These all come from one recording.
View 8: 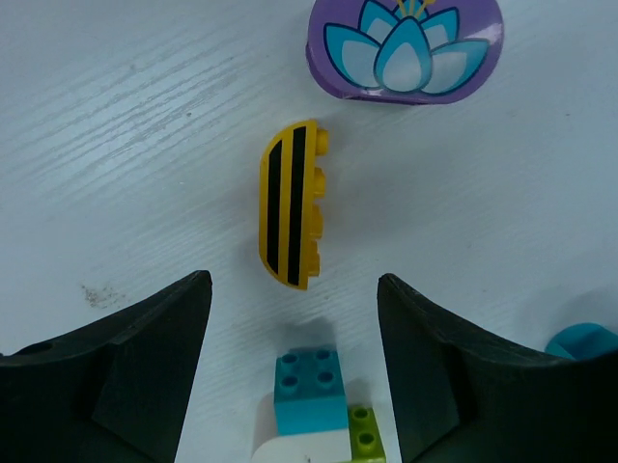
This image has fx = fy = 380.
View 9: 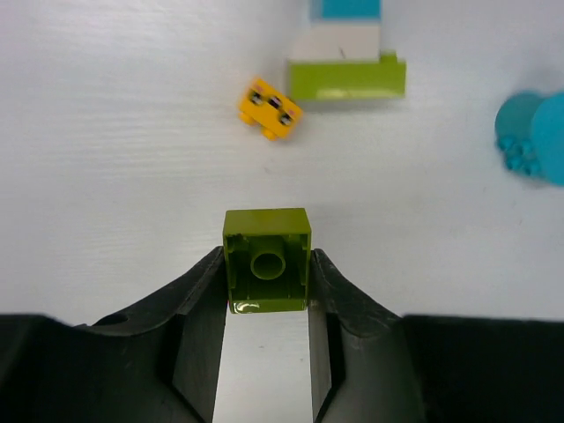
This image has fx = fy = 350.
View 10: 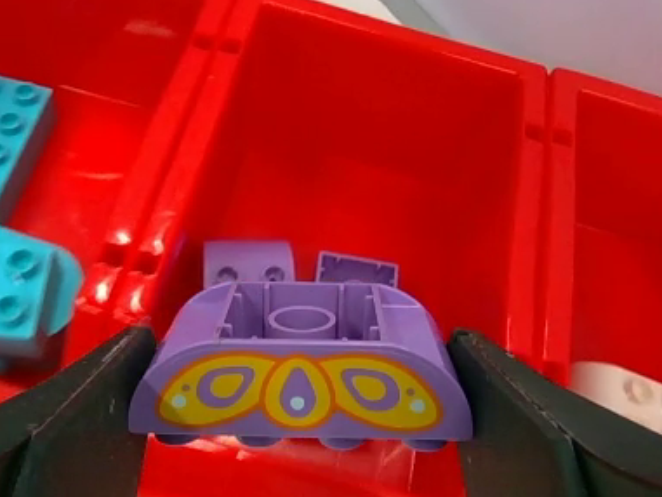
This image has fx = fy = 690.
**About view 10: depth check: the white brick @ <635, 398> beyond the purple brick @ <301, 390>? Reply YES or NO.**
YES

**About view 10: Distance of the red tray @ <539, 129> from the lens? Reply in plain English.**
Relative to the camera, the red tray @ <539, 129> sits at a depth of 24.2 cm.

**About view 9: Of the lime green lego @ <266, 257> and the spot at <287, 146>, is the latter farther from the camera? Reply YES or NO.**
YES

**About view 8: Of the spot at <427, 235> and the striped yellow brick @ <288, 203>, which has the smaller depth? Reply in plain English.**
In the depth comparison of the spot at <427, 235> and the striped yellow brick @ <288, 203>, the closer one is the striped yellow brick @ <288, 203>.

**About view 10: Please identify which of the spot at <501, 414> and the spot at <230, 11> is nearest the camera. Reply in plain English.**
From the camera's viewpoint, the closer of the spot at <501, 414> and the spot at <230, 11> is the spot at <501, 414>.

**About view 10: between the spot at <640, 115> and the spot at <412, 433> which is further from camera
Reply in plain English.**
Ranking the spot at <640, 115> and the spot at <412, 433> by depth, the farther comes out as the spot at <640, 115>.

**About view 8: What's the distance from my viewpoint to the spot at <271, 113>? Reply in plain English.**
Seen from the camera, the spot at <271, 113> lies at a depth of 15.3 cm.

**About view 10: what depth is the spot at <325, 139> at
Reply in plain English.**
The scene depth at the spot at <325, 139> is 29.1 cm.

